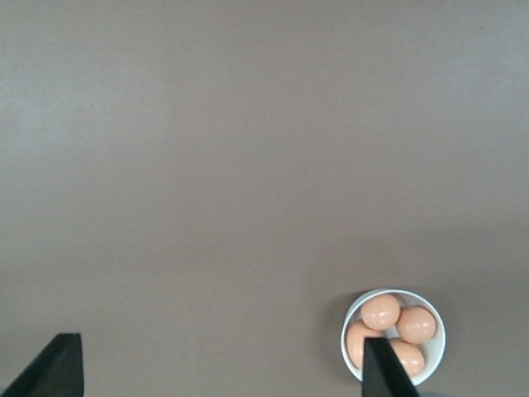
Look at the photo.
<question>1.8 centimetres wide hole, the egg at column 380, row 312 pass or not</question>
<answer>no</answer>
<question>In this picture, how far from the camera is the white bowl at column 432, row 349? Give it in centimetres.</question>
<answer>53.3 centimetres</answer>
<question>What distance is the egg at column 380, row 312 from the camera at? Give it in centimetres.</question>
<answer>52.5 centimetres</answer>
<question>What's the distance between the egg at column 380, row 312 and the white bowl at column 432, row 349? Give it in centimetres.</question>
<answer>7.6 centimetres</answer>
